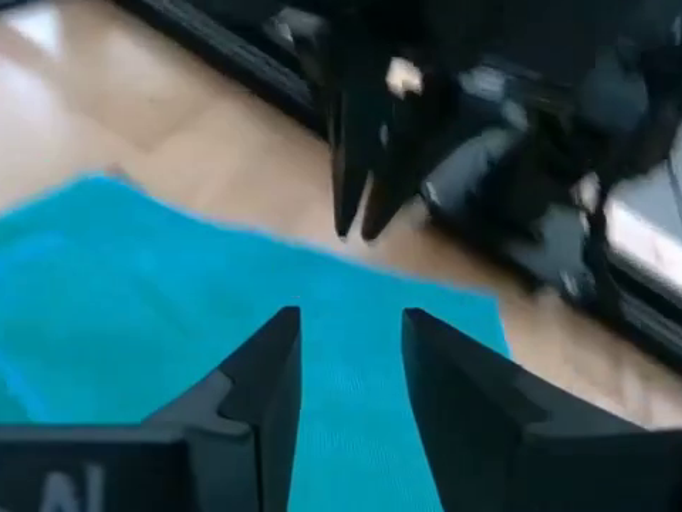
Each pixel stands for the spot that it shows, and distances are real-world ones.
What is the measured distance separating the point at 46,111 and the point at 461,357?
0.27 meters

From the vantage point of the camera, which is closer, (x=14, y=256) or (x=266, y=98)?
(x=14, y=256)

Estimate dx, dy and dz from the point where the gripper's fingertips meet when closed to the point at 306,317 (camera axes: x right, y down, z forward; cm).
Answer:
(-1.9, 1.3, 12.7)

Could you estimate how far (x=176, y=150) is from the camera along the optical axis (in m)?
0.27

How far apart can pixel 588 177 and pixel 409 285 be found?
125 mm

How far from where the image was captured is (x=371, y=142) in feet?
0.64

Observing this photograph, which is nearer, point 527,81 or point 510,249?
point 527,81

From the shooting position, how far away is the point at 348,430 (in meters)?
0.21

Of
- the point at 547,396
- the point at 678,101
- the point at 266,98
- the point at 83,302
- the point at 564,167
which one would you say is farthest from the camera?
the point at 266,98

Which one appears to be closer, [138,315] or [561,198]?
[138,315]

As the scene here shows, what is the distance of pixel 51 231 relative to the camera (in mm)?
204

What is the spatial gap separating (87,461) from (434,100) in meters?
0.19

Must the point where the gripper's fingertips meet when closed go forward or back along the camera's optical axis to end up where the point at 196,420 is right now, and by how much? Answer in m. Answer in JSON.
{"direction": "back", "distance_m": 0.051}

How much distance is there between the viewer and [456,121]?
7.36 inches

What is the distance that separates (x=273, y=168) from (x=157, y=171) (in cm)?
7.5

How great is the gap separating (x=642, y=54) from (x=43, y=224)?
0.984 feet

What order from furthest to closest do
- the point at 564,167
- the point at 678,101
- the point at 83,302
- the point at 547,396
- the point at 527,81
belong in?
the point at 564,167 > the point at 678,101 > the point at 83,302 > the point at 527,81 > the point at 547,396

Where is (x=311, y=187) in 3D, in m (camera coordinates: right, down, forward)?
(-0.020, -0.045, 0.303)

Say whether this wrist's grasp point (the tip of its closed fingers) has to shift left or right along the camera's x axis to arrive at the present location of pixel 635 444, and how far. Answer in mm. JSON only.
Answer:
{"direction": "right", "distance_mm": 24}

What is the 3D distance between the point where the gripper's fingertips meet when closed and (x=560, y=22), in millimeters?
100

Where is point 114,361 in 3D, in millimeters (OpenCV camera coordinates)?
(-91, 43, 178)

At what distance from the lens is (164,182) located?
25.3cm

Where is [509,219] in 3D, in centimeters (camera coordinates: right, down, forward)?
(11.4, -2.5, 32.9)

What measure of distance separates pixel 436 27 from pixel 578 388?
24.6 cm

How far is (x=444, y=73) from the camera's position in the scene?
0.18m

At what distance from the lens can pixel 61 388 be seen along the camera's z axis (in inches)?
6.47

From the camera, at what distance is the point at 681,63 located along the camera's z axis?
0.792 ft
